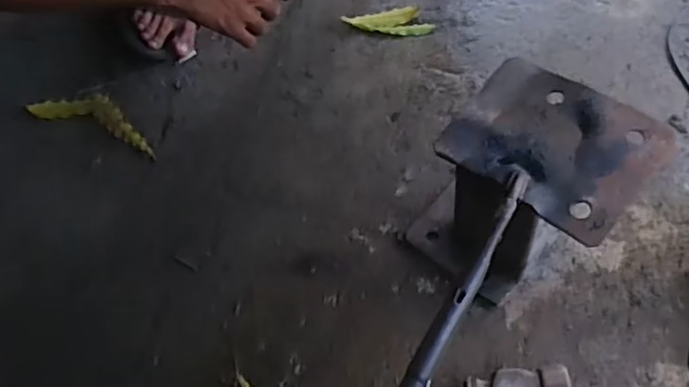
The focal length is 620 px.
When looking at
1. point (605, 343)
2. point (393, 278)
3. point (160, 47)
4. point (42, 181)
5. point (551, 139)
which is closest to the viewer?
point (551, 139)

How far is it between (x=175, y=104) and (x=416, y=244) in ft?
1.332

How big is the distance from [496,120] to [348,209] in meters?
0.281

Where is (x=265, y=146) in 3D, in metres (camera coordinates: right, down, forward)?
(-0.104, -0.062, 0.834)

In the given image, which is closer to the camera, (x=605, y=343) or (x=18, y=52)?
(x=605, y=343)

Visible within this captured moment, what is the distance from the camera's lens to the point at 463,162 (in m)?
0.522

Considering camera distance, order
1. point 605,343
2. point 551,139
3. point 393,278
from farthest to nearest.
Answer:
point 393,278 → point 605,343 → point 551,139

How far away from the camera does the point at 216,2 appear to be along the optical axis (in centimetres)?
64.0

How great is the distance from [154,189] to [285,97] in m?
0.214

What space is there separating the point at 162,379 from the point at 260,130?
0.342 meters

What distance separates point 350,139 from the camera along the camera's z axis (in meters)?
0.832

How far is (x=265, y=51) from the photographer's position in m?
0.910

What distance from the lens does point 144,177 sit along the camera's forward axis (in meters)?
0.824

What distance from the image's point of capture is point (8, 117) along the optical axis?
892 mm

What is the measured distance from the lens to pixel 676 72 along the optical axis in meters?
0.821

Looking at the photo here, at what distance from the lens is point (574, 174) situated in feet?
1.636

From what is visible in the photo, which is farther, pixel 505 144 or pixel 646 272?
pixel 646 272

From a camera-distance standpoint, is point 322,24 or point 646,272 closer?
point 646,272

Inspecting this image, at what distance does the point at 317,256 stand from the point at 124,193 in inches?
10.61

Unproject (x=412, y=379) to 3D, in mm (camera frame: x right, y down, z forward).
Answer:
(49, 133, 440)

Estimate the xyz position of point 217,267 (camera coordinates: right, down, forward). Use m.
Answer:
(-0.149, 0.088, 0.747)

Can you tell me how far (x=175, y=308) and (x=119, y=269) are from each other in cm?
10.1

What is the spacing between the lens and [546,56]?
2.851ft
